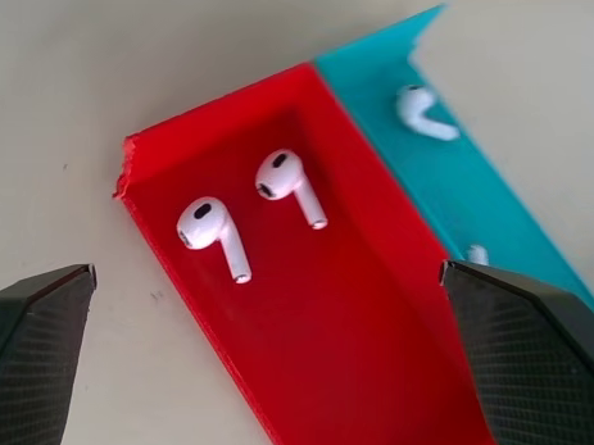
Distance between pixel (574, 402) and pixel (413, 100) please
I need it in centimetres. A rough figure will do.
approx. 17 cm
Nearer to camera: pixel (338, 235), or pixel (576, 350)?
pixel (576, 350)
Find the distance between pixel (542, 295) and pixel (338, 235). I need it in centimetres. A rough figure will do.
approx. 13 cm
